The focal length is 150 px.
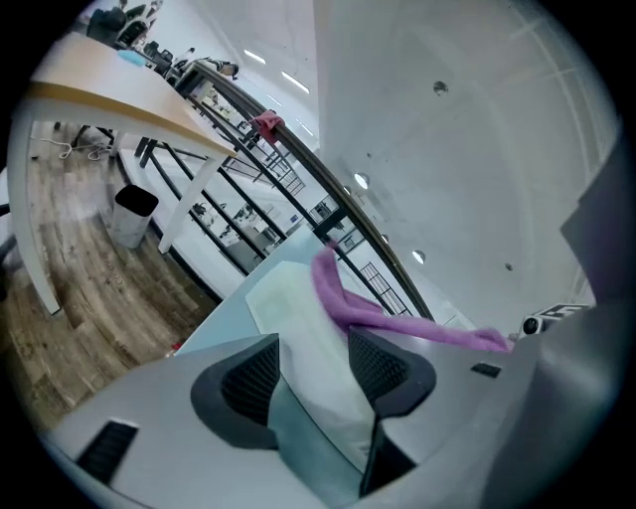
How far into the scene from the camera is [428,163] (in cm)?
248.8

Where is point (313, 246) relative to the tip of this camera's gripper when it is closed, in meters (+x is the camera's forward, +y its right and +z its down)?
(0.452, -0.025, -0.085)

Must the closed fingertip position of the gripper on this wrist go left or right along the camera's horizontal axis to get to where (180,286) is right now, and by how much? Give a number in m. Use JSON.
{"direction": "left", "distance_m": 0.808}

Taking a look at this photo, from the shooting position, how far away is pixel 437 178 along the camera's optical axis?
100.28 inches

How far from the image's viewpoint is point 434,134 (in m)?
1.886

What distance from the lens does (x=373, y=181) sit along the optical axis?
4.758 metres

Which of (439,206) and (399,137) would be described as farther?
(439,206)

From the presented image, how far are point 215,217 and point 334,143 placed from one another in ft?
13.101

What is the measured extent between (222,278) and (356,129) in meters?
4.591

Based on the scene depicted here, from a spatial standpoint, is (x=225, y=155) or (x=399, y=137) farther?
(x=399, y=137)

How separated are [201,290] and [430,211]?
4778mm

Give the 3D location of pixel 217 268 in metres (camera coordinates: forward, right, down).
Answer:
(0.901, -0.678, 0.096)

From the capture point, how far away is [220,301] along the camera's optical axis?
0.821m

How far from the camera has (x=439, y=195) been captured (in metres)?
2.806

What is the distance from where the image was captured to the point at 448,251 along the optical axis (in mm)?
3626

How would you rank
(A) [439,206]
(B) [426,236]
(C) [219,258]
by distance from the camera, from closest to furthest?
(C) [219,258]
(A) [439,206]
(B) [426,236]

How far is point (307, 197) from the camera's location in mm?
7198

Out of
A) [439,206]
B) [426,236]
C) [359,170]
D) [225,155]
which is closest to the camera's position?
[225,155]

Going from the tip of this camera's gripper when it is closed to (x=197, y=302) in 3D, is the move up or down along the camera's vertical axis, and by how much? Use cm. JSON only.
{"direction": "down", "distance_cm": 23.0}

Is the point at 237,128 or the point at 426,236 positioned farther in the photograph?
the point at 426,236

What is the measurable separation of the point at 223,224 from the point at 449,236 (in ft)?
19.797

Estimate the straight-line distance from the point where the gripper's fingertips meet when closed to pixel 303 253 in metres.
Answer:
0.321

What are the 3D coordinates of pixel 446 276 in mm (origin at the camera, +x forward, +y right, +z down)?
(4204, 4382, 762)

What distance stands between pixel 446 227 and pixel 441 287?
277.1 centimetres

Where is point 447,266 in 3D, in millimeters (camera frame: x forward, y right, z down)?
(3990, 4185, 400)

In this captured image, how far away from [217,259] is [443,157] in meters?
3.804

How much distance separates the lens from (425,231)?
4.106 meters
